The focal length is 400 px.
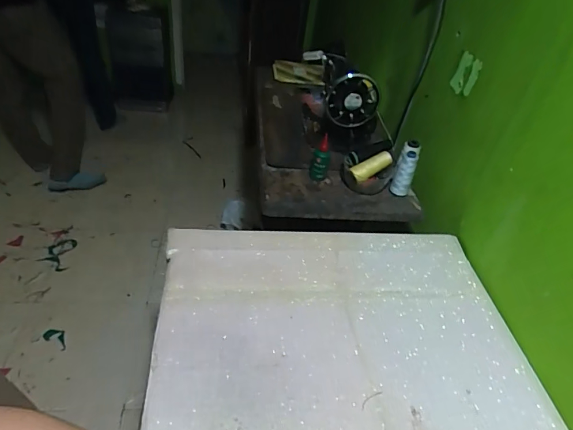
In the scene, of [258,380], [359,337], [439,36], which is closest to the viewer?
[258,380]

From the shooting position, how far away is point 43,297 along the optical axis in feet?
4.936

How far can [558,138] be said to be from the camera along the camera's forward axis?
24.43 inches

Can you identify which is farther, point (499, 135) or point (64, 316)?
point (64, 316)

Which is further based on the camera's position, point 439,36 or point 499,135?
point 439,36

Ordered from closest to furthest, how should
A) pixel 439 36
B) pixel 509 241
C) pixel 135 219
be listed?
pixel 509 241, pixel 439 36, pixel 135 219

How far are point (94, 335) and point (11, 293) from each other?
38.3 centimetres

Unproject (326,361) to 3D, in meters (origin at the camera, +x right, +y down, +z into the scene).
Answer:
(0.062, 0.227, 0.622)

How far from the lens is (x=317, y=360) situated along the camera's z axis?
622 mm

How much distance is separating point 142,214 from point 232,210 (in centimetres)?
45.8

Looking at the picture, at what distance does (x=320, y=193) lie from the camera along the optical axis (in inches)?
37.84

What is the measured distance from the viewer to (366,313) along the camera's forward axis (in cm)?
70.0

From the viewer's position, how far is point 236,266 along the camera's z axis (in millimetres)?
748

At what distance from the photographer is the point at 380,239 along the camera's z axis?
2.752 ft

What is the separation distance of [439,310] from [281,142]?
699mm

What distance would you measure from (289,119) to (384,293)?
644 mm

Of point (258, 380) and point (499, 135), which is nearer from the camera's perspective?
point (258, 380)

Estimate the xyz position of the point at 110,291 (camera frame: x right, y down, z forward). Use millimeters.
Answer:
(-690, 303, 1577)

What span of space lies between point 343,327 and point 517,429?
11.06 inches

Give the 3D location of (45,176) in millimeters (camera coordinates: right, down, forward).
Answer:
(-1157, -187, 1929)

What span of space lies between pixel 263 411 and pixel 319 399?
0.081 metres

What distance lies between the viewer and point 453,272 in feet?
2.557

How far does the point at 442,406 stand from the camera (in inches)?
23.05
